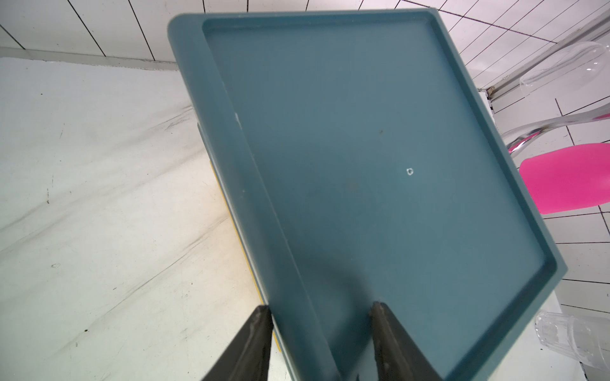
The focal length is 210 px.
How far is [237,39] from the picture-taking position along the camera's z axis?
0.348ft

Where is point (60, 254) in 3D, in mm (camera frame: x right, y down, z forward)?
(-266, 62, 224)

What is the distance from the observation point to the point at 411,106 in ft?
0.45

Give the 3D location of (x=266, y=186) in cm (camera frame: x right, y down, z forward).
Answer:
(-2.1, -0.2, 9.4)

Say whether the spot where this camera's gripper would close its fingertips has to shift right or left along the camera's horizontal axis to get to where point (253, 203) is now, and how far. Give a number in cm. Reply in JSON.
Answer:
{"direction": "left", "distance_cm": 2.3}

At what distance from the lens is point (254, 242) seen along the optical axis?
0.268 feet

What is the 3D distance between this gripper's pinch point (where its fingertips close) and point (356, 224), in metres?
0.04

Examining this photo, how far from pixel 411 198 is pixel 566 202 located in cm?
32.3

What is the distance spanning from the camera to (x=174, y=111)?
0.962 feet

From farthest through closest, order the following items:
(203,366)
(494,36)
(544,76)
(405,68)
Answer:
(544,76)
(494,36)
(203,366)
(405,68)

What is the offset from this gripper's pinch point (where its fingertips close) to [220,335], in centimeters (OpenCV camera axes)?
(-11.1, 11.1, 16.0)

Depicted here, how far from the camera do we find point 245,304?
271 mm

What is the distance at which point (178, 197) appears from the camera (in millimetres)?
272

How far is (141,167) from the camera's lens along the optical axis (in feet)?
0.87

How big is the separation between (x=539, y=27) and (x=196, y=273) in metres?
0.73

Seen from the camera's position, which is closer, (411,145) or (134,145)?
(411,145)

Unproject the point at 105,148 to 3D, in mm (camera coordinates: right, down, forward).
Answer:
(-252, -48, 258)

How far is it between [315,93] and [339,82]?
1.8cm

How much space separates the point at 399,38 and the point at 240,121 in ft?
0.42

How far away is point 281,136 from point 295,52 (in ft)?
0.16

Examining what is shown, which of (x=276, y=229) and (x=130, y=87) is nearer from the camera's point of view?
(x=276, y=229)

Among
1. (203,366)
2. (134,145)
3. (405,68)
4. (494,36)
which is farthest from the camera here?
(494,36)

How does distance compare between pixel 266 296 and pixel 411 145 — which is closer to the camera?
pixel 266 296

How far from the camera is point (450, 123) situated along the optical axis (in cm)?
14.7

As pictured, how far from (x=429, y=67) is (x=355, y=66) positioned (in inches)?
2.49

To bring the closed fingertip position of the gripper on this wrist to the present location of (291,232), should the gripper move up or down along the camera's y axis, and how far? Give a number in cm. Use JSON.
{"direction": "up", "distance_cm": 3.4}

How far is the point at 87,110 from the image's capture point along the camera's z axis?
0.26 meters
